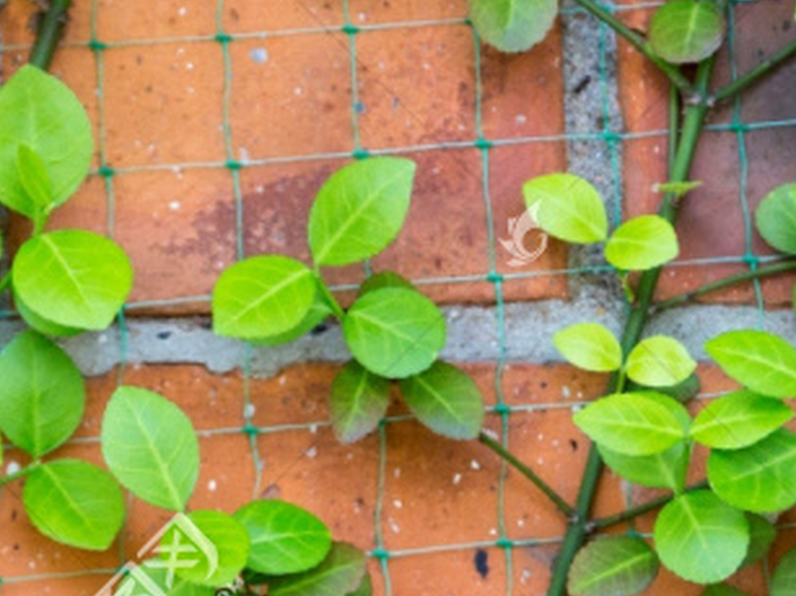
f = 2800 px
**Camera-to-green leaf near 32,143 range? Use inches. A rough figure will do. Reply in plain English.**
The camera is 25 inches from the green leaf near 32,143.

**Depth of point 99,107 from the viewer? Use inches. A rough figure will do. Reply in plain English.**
Approximately 26 inches.

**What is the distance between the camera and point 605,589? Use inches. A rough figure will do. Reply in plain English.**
Depth: 26 inches.

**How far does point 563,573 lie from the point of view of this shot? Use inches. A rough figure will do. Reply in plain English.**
It's roughly 26 inches from the lens.

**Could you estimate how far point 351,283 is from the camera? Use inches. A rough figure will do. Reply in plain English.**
I'd estimate 26 inches.

